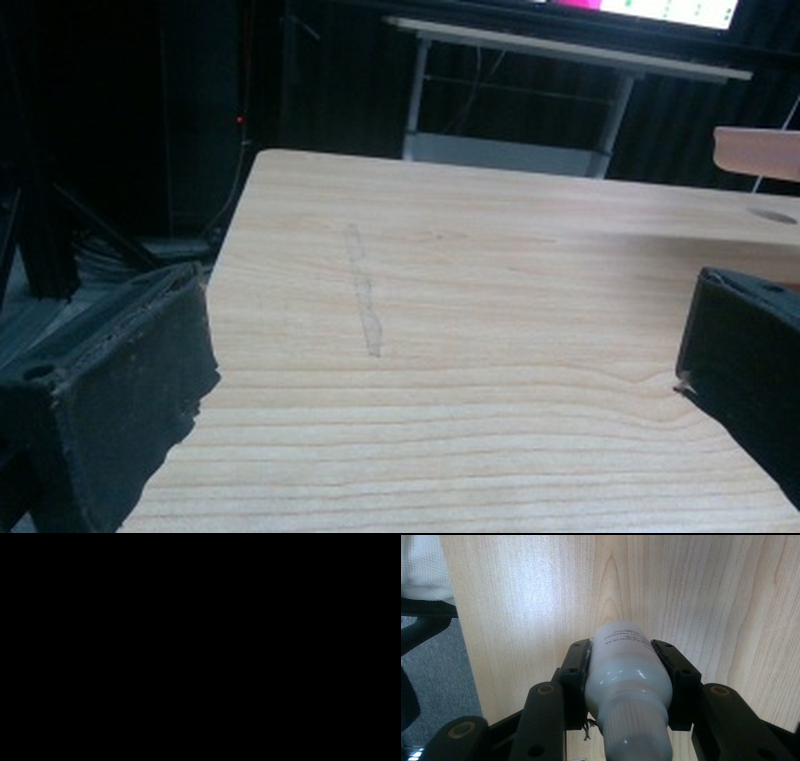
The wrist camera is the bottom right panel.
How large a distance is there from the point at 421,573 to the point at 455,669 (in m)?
0.81

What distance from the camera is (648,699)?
0.06 meters

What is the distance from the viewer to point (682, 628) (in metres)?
0.17

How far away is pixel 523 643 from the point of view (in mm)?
177

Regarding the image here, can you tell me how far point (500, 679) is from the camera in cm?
18.9

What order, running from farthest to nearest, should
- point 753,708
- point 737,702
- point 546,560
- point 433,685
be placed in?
point 433,685 → point 753,708 → point 546,560 → point 737,702

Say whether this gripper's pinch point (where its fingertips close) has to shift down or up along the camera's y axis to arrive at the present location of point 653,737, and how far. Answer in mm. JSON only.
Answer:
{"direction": "down", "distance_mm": 17}

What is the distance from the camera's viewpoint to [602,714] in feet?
0.21

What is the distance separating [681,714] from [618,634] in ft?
0.14

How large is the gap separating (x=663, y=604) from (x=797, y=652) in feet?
0.43

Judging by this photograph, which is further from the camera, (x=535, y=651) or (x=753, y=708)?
(x=753, y=708)

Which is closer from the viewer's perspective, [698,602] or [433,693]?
[698,602]

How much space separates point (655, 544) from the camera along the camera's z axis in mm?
149

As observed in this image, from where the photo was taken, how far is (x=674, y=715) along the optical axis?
7.8 centimetres

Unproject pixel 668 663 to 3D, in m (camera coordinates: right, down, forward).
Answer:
(0.028, 0.006, 0.084)

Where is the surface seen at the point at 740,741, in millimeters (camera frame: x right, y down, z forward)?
(35, 23, 50)

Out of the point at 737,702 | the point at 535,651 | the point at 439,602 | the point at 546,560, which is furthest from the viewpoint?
the point at 439,602

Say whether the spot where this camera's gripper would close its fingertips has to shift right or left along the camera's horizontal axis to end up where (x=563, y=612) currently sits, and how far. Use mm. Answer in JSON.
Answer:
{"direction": "left", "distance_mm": 39}

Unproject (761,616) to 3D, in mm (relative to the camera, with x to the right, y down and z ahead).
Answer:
(133, -26, 168)

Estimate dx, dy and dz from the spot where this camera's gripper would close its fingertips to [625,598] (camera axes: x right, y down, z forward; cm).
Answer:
(1.1, -4.6, 5.1)

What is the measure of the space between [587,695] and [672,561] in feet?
0.42

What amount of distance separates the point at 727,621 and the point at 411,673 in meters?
1.16

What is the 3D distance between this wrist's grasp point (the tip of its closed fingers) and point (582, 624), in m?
0.07

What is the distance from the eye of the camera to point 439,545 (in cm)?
18.5

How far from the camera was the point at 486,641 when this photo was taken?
176mm

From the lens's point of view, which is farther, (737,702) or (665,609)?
(665,609)

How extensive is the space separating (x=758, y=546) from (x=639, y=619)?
10.0 centimetres
